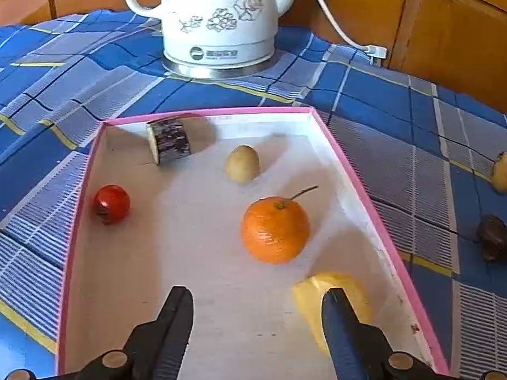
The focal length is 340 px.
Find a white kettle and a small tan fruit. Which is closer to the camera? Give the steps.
White kettle: pixel (218, 1), depth ≈ 32.1 cm
Small tan fruit: pixel (243, 162), depth ≈ 25.2 cm
Compare the depths: 25.2 < 32.1
Closer to the camera: small tan fruit
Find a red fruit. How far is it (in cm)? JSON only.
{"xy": [111, 203], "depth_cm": 20.9}
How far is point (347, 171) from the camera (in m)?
0.238
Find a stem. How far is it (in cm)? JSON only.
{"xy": [303, 191], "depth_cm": 25.7}
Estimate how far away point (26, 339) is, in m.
0.157
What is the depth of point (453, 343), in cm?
17.9
